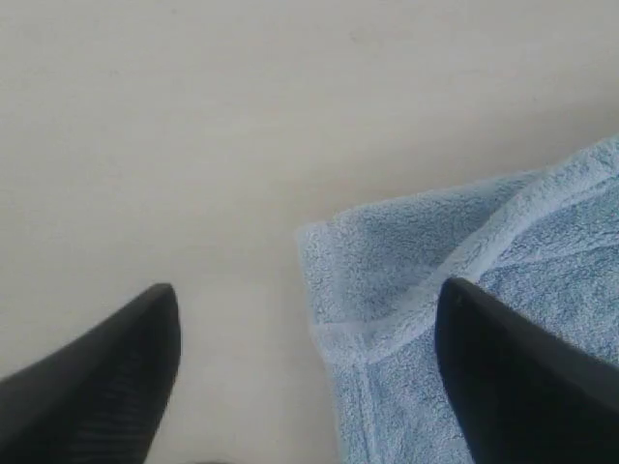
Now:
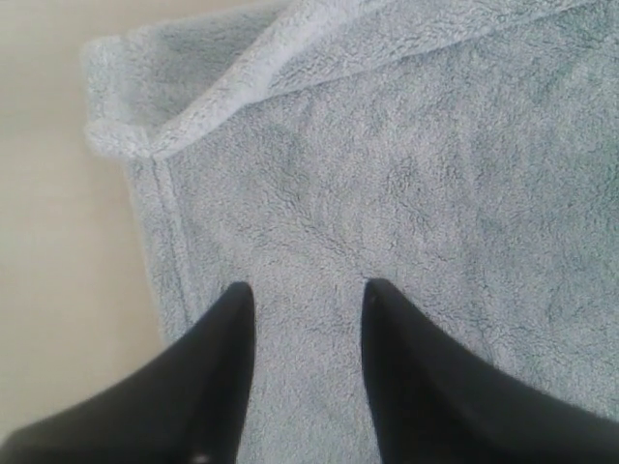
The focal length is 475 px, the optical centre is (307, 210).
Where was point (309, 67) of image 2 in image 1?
[502, 253]
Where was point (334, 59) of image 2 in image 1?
[527, 247]
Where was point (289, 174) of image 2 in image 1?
hidden
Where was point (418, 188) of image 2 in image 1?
hidden
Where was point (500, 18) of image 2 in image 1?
out of view
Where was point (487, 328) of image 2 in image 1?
out of view
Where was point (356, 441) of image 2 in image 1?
out of view
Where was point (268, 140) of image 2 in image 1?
hidden
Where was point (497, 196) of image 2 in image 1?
out of view
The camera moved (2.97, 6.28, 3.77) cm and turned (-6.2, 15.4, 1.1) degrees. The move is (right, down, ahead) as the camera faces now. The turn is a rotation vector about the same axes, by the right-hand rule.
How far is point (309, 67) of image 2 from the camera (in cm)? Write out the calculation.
In image 1: (502, 253)
Lens distortion: small
Without the rotation = (502, 253) rotated by (6.2, -15.4, -1.1) degrees = (364, 198)
Disparity in y = 198 - 67 = 131 px
Pixels from centre = 198 - 210 = -12 px
Depth = (focal length × move down - pixels from centre × move ahead) / disparity = (475 × 6.28 - (-12) × 3.77) / 131 = (2983 - (-45.24)) / 131 = 3028.24 / 131 = 23.1 cm
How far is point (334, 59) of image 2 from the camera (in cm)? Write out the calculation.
In image 1: (527, 247)
Lens distortion: small
Without the rotation = (527, 247) rotated by (6.2, -15.4, -1.1) degrees = (386, 192)
Disparity in y = 192 - 59 = 133 px
Pixels from centre = 192 - 210 = -18 px
Depth = (focal length × move down - pixels from centre × move ahead) / disparity = (475 × 6.28 - (-18) × 3.77) / 133 = (2983 - (-67.86)) / 133 = 3050.86 / 133 = 22.9 cm
